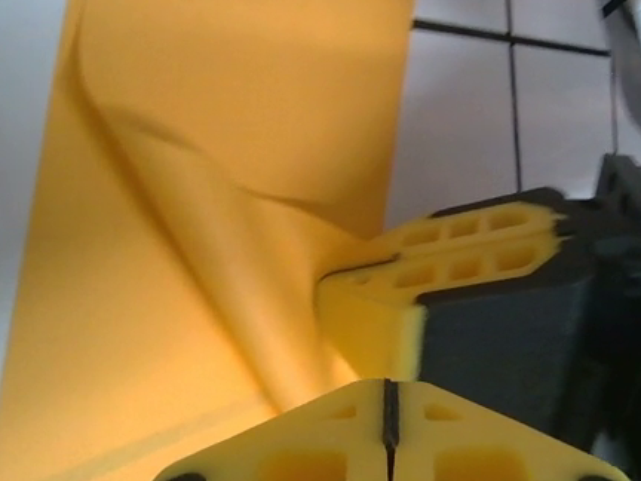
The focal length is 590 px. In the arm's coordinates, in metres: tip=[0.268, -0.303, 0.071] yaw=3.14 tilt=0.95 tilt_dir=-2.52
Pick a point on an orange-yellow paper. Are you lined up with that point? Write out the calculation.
Orange-yellow paper: pixel (215, 164)
Where the gripper would land, going straight down: (191, 351)
Gap right in the picture ≈ 0.006 m
Gap up in the picture ≈ 0.044 m
Picture right, in the arm's axes = (cos(yaw), sin(yaw)) = (cos(3.14), sin(3.14)) = (-1.000, 0.002)
Picture up, in the arm's axes = (-sin(yaw), cos(yaw)) = (-0.002, -1.000)
Move = gap right × picture right + gap up × picture up = 0.006 × (-1.000, 0.002) + 0.044 × (-0.002, -1.000) = (-0.006, -0.044) m
Target = tip + move = (0.268, -0.303) + (-0.006, -0.044) = (0.262, -0.347) m
Length of the move = √((-0.006)² + (-0.044)²) = 0.044 m
Lined up (within 0.02 m)? 0.044 ≥ 0.02, so no
